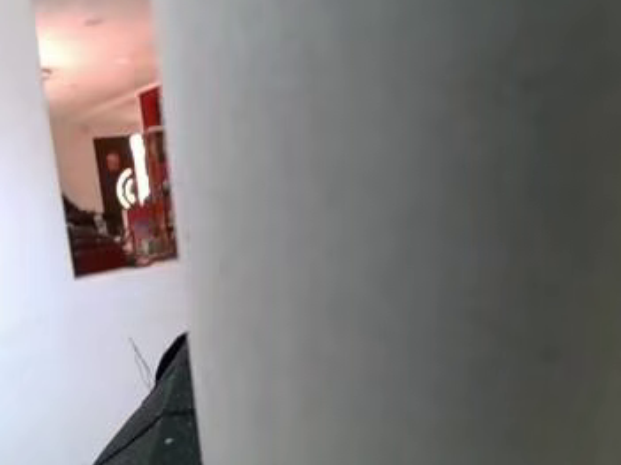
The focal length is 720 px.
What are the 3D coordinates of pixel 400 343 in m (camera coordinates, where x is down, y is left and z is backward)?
(0.008, -0.006, -0.050)

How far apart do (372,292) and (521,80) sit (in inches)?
0.67

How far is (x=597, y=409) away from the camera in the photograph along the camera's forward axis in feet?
0.17

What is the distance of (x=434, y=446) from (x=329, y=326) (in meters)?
0.01

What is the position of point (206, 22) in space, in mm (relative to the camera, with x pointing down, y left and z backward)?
(-15, 7, -50)

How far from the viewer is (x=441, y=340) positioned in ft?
0.16

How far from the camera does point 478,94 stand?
43 millimetres

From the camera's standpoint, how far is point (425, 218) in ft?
0.15

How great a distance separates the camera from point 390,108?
0.146 feet

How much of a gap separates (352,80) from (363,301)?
0.050 feet

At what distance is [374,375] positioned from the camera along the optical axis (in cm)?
5.1

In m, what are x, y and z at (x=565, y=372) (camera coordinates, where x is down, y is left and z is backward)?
(0.010, -0.018, -0.049)

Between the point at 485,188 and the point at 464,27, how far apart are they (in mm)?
10

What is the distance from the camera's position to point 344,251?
0.05 metres

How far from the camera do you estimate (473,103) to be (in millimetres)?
43

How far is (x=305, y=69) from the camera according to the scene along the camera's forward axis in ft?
0.15
